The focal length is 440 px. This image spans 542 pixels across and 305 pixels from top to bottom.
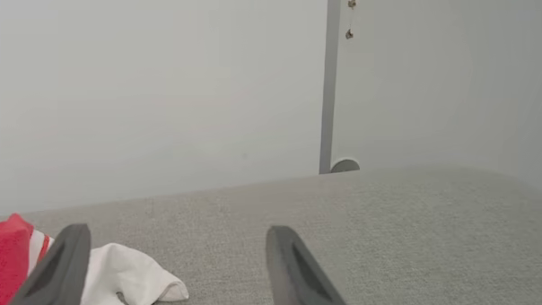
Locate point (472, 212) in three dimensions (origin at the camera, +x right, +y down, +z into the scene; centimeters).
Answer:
(14.9, 4.6, 36.9)

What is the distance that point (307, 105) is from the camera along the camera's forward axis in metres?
0.586

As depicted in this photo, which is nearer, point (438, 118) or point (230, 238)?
point (230, 238)

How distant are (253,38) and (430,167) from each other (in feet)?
0.784

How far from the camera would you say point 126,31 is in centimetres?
49.5

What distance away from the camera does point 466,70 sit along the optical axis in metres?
0.678

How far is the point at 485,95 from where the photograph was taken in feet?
2.299

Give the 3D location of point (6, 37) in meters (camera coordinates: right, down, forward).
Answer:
(-0.290, -0.132, 0.459)

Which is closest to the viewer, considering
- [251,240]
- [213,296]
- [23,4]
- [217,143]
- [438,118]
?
[213,296]

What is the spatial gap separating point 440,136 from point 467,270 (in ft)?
1.432

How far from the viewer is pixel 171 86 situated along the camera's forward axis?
1.738 ft

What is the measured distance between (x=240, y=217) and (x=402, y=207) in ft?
0.414

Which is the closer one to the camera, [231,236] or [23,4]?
[231,236]

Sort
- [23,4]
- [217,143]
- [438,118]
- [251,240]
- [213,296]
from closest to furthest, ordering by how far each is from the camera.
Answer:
[213,296] < [251,240] < [23,4] < [217,143] < [438,118]

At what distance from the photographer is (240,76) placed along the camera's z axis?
550 mm

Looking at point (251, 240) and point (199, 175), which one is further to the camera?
point (199, 175)

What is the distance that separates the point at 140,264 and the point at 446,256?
0.650ft

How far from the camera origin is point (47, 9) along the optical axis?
0.462 metres

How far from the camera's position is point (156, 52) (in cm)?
51.2

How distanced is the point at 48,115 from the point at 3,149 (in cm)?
7.4

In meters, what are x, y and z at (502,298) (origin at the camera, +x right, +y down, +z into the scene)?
(0.130, 0.084, 0.276)

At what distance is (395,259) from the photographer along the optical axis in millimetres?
306

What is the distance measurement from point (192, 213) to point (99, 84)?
235 millimetres
